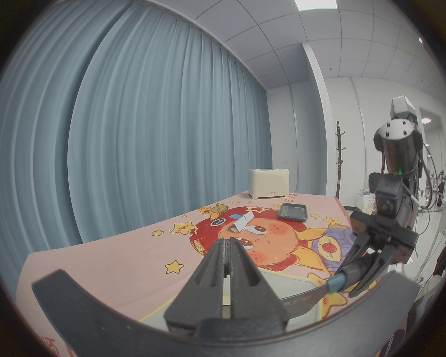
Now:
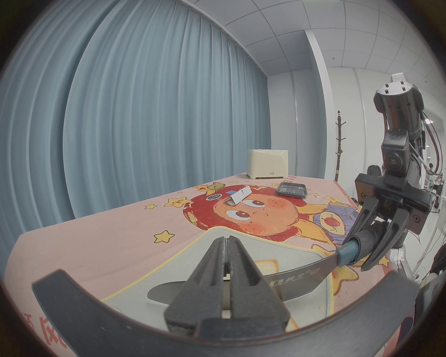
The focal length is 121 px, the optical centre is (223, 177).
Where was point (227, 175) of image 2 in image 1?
[229, 193]
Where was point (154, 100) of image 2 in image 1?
[157, 120]
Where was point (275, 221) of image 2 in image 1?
[276, 249]
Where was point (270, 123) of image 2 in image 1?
[271, 136]
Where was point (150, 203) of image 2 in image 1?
[157, 228]
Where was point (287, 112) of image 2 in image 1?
[287, 125]
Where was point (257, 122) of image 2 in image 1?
[258, 136]
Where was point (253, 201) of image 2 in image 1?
[255, 227]
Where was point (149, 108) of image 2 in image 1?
[152, 127]
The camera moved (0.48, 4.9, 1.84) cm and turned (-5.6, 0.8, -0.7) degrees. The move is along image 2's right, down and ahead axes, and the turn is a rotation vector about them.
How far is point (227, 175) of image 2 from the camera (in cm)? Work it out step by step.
Same point in image 1: (229, 193)
Lens distortion: small
Without the rotation = (229, 193) rotated by (5.6, -0.8, 0.7) degrees = (227, 181)
Shift in y = 181 - 175 = 6 px, too small to triangulate
Depth: about 155.0 cm
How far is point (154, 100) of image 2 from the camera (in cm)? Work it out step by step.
Same point in image 1: (157, 120)
Lens distortion: too large to triangulate
Depth: about 73.6 cm
